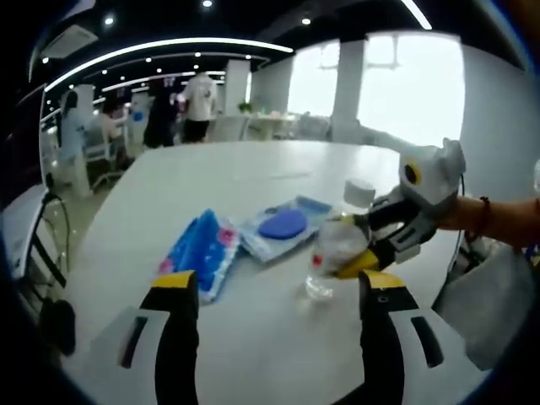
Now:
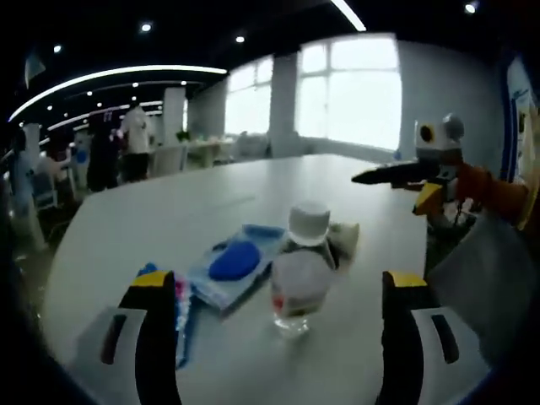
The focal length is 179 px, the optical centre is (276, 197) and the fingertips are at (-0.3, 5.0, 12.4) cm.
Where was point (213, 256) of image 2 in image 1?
[263, 217]
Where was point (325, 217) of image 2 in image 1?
[369, 193]
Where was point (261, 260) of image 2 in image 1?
[306, 228]
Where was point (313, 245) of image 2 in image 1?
[357, 216]
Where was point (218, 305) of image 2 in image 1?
[260, 257]
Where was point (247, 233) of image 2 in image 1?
[298, 203]
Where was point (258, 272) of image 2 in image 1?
[302, 238]
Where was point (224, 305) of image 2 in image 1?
[266, 258]
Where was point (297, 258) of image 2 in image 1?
[341, 228]
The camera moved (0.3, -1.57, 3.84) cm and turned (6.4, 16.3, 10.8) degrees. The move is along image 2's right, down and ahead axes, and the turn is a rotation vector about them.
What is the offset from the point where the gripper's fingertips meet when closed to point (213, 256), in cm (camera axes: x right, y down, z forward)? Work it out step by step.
In image 1: (263, 217)
Lens distortion: small
With the camera's turn undone = (263, 217) rotated by (-6.4, -16.3, -10.8) degrees = (215, 247)
Parallax in y = 247 - 256 = -9 px, too small to triangulate
Depth by eye ≈ 31.3 cm
Right of the camera ≈ -12.1 cm
Down from the camera ≈ 11.3 cm
From the fingertips = (right, down, depth) - fingertips = (-12.1, 11.3, 31.3) - (-0.3, 5.0, 12.4) = (-11.8, 6.3, 18.9) cm
Would closing now pinch that exact spot? no
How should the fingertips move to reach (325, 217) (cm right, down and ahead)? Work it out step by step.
In image 1: (369, 193)
Lens distortion: too large to triangulate
Depth by eye ≈ 13.3 cm
Right of the camera = (x - centre x) × depth / focal length = (325 - 276) × 13.3 / 179 = 3.6 cm
Down from the camera = (y - centre y) × depth / focal length = (217 - 197) × 13.3 / 179 = 1.5 cm
From the fingertips = (right, down, depth) - fingertips = (3.6, 1.5, 13.3) - (-0.3, 5.0, 12.4) = (3.9, -3.5, 0.9) cm
Would closing now pinch that exact spot? no
